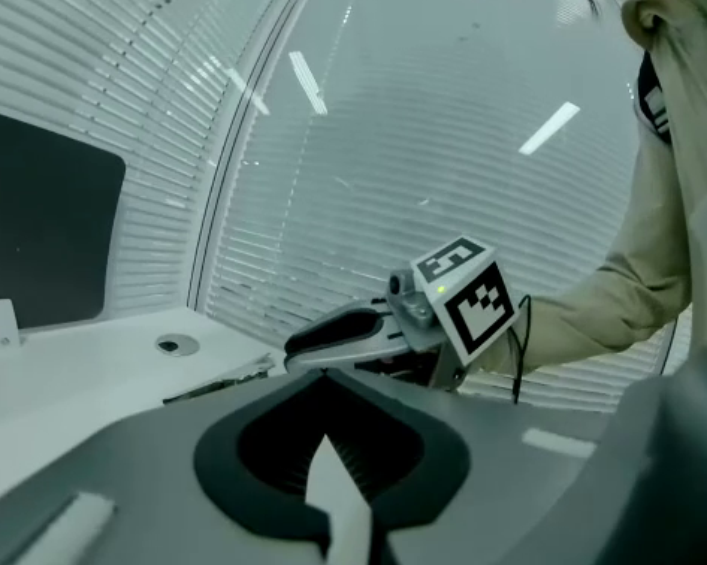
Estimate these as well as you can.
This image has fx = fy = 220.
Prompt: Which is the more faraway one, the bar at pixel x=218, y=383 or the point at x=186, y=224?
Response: the point at x=186, y=224

